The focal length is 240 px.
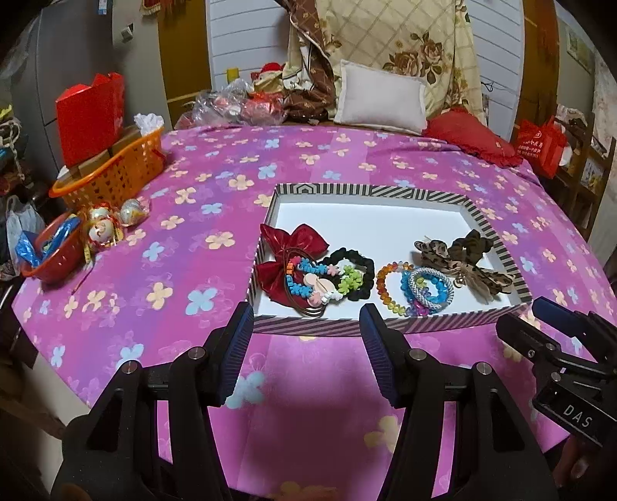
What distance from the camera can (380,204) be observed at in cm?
36.6

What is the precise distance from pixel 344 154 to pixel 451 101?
0.85 metres

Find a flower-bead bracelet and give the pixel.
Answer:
[308,279]

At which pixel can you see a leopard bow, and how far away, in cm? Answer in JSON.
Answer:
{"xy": [462, 266], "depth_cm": 24.8}

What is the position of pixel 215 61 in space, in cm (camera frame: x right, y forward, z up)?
(-49.2, 91.6, 104.1)

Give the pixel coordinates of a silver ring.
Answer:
(430, 287)

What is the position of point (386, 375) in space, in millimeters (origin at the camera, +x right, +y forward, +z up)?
(30, 75, -45)

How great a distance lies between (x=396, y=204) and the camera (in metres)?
0.36

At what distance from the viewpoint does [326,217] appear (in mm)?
346

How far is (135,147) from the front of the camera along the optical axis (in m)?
0.40

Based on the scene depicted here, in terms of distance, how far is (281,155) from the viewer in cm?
52.9

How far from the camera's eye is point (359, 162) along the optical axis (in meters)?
0.50

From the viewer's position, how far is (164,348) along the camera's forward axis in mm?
202

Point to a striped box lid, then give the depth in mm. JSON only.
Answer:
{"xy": [334, 326], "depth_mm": 199}

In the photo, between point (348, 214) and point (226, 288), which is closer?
point (226, 288)

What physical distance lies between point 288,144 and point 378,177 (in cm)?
27.4

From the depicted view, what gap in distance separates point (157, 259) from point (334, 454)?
0.32 m

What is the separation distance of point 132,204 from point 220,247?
0.694 feet

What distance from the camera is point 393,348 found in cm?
8.2

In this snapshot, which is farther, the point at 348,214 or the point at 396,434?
the point at 348,214

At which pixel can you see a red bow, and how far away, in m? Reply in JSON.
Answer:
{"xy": [292, 242], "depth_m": 0.277}

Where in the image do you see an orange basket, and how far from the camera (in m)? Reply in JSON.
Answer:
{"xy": [112, 177], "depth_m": 0.347}

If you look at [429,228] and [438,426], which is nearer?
[438,426]
